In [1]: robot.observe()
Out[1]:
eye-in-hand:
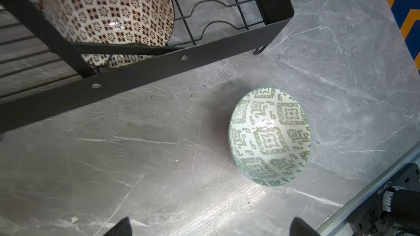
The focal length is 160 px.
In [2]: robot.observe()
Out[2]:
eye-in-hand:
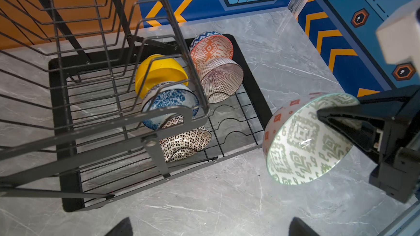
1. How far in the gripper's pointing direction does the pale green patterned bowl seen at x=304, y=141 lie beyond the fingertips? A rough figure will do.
Along the gripper's pointing direction, the pale green patterned bowl seen at x=304, y=141 lies ahead of the fingertips by 14 centimeters.
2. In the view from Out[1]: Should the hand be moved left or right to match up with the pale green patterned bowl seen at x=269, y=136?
Relative to my fingers, the pale green patterned bowl seen at x=269, y=136 is on my right.
